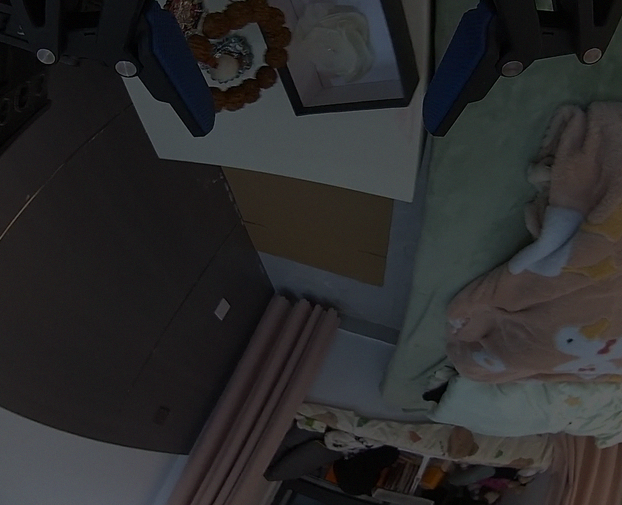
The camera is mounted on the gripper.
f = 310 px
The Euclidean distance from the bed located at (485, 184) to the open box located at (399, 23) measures 0.198 m.
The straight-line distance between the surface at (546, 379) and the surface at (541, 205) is 0.518 m.
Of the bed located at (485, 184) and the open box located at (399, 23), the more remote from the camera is the bed.
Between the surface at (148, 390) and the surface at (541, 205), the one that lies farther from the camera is the surface at (148, 390).
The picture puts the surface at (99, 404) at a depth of 0.840 m.
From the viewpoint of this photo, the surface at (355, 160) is 0.349 m away.
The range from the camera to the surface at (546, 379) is 0.516 m.
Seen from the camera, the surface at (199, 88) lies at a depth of 0.093 m.
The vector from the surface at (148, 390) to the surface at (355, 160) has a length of 1.244 m.
